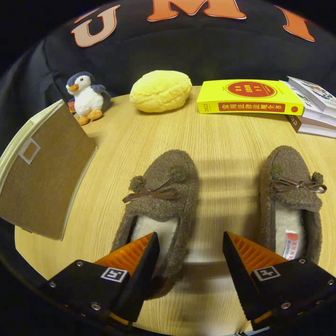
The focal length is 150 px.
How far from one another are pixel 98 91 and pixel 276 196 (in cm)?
55.6

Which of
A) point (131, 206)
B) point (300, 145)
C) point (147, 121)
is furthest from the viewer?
point (147, 121)

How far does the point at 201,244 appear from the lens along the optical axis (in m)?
0.182

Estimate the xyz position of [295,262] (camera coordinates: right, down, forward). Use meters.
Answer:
(0.077, 0.069, 0.052)

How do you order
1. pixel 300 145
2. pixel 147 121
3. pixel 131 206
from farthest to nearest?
1. pixel 147 121
2. pixel 300 145
3. pixel 131 206

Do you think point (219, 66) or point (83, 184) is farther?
point (219, 66)

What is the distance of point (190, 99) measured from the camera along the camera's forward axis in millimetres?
409

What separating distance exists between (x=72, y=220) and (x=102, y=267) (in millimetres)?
242

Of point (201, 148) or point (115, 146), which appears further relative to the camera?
point (115, 146)

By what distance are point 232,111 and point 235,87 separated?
0.344 feet

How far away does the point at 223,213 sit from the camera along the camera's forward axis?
0.662 feet

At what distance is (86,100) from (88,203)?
15.33 inches

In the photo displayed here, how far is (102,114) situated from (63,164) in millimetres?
324

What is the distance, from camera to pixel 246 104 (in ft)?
0.962

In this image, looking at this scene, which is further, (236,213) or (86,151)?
(86,151)

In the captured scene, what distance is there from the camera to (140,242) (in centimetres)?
12.5

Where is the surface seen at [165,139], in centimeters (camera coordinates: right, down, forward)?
(-0.8, -7.3, 33.0)

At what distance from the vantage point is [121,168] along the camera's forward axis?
0.304m

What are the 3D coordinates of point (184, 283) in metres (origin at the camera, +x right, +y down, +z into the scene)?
(0.014, 0.179, 0.150)

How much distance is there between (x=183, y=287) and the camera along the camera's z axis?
146 millimetres

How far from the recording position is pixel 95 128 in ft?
1.458

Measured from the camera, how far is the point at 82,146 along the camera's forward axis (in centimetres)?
31.3

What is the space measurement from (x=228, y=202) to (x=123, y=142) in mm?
278
